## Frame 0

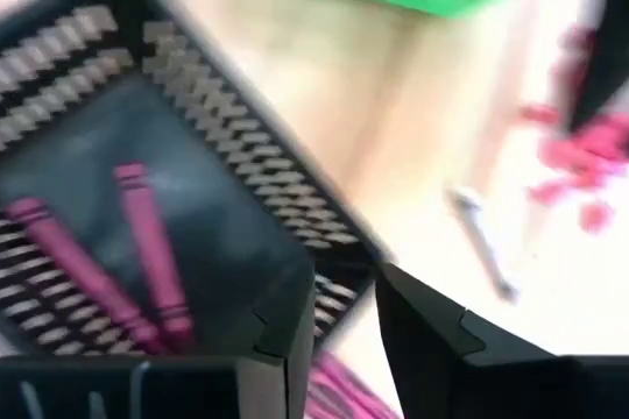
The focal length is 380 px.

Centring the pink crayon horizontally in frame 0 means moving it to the right.
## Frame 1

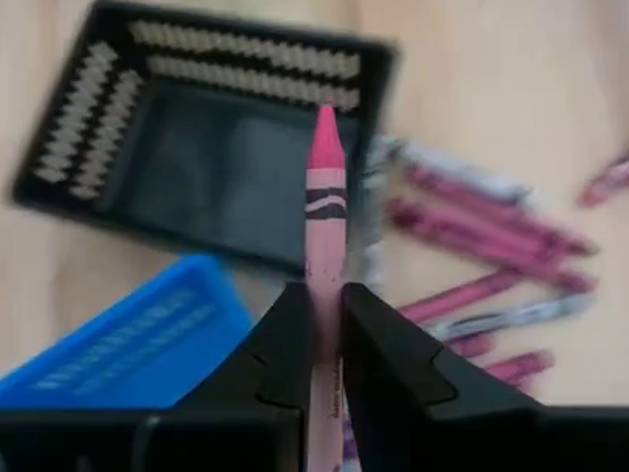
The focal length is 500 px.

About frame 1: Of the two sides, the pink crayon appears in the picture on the right.
